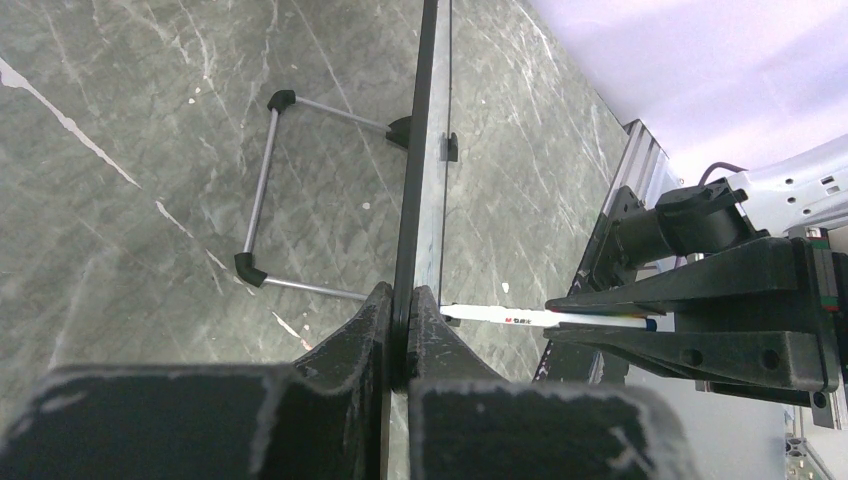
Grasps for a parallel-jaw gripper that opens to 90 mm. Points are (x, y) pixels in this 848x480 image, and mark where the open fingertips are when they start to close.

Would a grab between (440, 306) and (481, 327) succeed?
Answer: No

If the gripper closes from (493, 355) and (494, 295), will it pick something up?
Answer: Yes

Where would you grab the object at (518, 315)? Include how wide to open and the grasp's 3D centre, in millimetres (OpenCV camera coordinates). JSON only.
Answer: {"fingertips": [[474, 344], [476, 294]], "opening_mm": 31, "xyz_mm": [32, 46, 260]}

